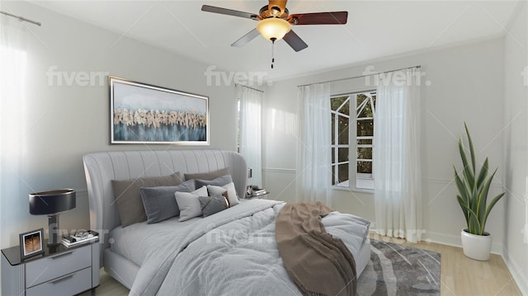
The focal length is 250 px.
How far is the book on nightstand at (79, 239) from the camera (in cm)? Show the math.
Opposite edges: (61, 241), (98, 233)
Actual size: about 33.7 cm
Size in the image = sqrt((98 - 61)^2 + (241 - 233)^2) = 38 px
Distance from the camera = focal length * actual size / size in the image = 250 * 33.7 / 38 = 221.7 cm
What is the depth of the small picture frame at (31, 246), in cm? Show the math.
Opposite edges: (42, 228), (21, 259)
Actual size: about 28.9 cm
Size in the image = sqrt((42 - 21)^2 + (259 - 228)^2) = 37 px
Distance from the camera = focal length * actual size / size in the image = 250 * 28.9 / 37 = 195.3 cm
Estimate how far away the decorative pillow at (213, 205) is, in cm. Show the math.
Opposite edges: (200, 207), (228, 202)
Actual size: about 30.1 cm
Size in the image = sqrt((228 - 200)^2 + (207 - 202)^2) = 28 px
Distance from the camera = focal length * actual size / size in the image = 250 * 30.1 / 28 = 268.8 cm
